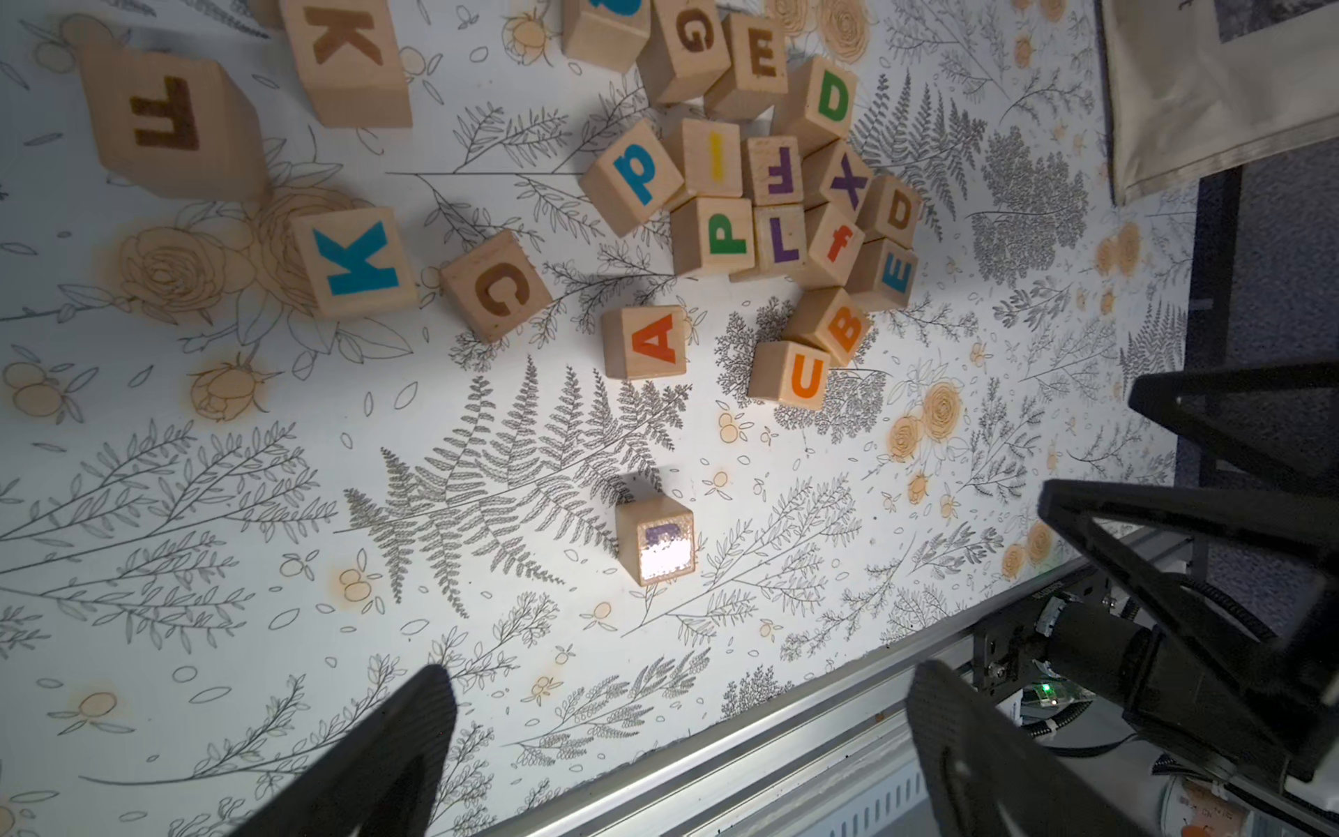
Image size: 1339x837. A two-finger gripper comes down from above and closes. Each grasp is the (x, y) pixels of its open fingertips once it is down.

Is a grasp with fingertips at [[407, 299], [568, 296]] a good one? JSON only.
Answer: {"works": false, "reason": "blocked"}

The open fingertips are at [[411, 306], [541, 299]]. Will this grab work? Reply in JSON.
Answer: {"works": false, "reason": "blocked"}

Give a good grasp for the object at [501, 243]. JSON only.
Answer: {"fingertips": [[450, 220], [534, 359]]}

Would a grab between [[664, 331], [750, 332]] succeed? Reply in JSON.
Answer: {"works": false, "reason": "finger_hits_object"}

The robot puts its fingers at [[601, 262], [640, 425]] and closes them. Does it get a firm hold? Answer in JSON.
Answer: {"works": true}

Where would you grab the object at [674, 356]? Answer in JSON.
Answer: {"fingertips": [[633, 393], [640, 292]]}

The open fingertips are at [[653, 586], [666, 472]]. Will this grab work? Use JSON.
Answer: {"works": true}

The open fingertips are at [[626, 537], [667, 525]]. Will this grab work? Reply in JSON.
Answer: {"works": false, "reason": "too_narrow"}

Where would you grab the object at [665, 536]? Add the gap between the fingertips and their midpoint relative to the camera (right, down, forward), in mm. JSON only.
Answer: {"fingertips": [[635, 589], [668, 475]], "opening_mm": 56, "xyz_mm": [-12, 55, 238]}

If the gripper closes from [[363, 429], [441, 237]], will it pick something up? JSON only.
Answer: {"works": false, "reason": "slips"}

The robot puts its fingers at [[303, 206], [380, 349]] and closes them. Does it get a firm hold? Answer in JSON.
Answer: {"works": true}

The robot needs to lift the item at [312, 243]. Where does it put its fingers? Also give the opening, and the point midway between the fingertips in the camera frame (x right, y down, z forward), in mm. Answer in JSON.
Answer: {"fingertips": [[329, 373], [407, 174]], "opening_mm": 76, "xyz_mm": [-115, -50, 176]}

